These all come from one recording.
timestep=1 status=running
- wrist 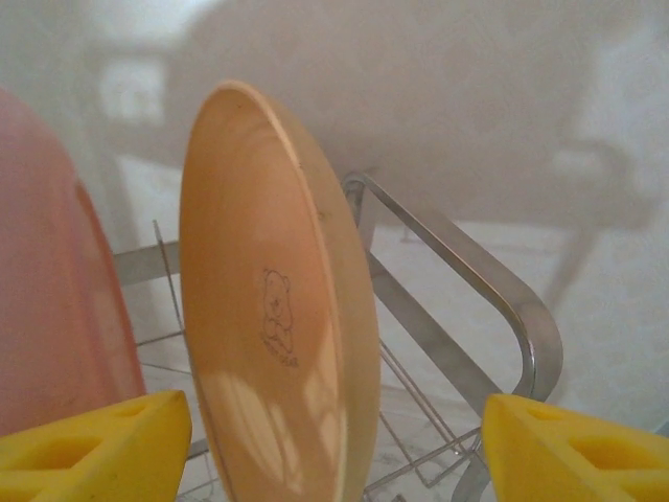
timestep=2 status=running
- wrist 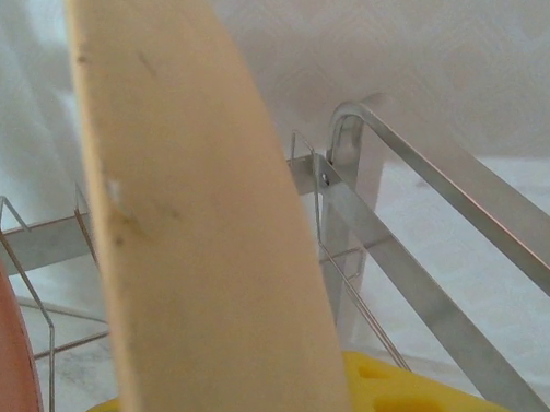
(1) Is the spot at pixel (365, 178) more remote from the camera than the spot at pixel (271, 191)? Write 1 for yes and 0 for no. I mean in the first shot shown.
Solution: 1
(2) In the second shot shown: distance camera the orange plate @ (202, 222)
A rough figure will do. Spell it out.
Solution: Fifty-eight millimetres
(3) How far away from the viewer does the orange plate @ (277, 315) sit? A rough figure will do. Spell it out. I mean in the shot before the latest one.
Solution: One hundred ninety-three millimetres
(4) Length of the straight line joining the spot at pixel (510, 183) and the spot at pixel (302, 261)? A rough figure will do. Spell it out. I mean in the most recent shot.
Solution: Two hundred seventy-two millimetres
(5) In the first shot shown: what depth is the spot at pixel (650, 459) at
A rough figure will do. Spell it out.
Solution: Sixty-four millimetres
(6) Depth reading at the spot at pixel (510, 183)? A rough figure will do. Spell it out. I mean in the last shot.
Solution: Two hundred ninety-three millimetres
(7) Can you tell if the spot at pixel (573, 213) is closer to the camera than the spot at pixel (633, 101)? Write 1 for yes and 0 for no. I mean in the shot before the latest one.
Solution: 0
